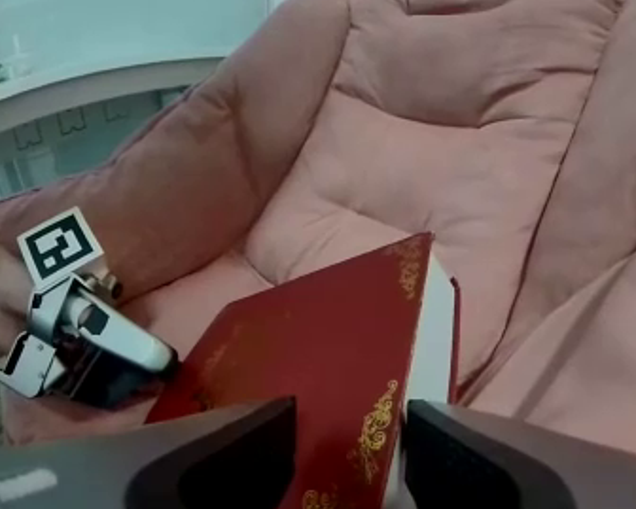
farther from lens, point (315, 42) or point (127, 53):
Point (127, 53)
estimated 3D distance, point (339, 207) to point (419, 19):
26.1 centimeters
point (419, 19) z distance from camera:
28.2 centimeters
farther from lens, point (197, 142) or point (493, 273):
Point (197, 142)
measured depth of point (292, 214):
38.4 centimeters
